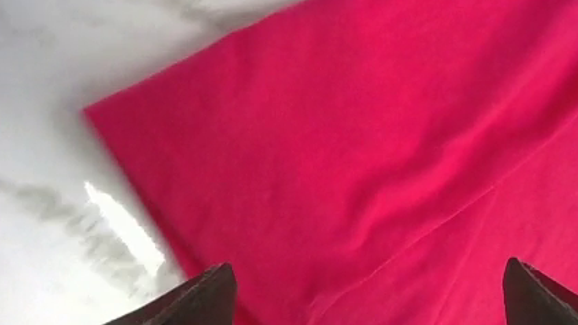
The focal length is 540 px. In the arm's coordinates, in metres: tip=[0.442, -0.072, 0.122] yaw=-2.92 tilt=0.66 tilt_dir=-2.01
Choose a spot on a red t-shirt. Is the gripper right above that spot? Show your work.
Red t-shirt: pixel (558, 84)
Going straight down, the gripper lands at: (268, 171)
Gap right in the image ≈ 0.165 m
Gap up in the image ≈ 0.025 m
Image right, in the arm's axes = (cos(yaw), sin(yaw)) = (cos(-2.92), sin(-2.92)) = (-0.976, -0.220)
Image up, in the arm's axes = (-sin(yaw), cos(yaw)) = (0.220, -0.976)
Move = gap right × image right + gap up × image up = 0.165 × (-0.976, -0.220) + 0.025 × (0.220, -0.976) = (-0.156, -0.061) m
Goal = tip + move = (0.442, -0.072) + (-0.156, -0.061) = (0.286, -0.133) m
Distance to move = √((-0.156)² + (-0.061)²) = 0.168 m
Lined up (within 0.02 m)? 0.168 ≥ 0.02, so no
